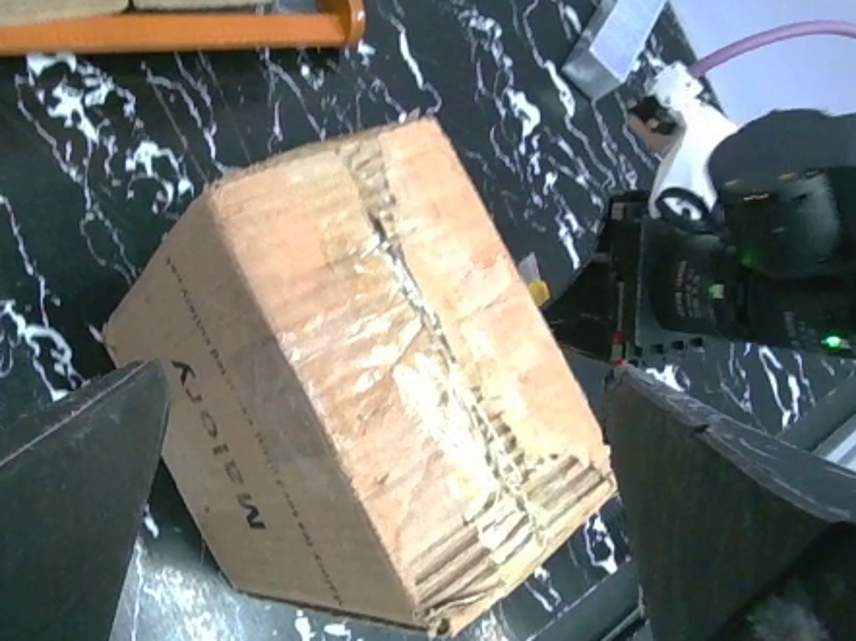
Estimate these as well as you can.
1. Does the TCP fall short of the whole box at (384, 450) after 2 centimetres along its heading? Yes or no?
Yes.
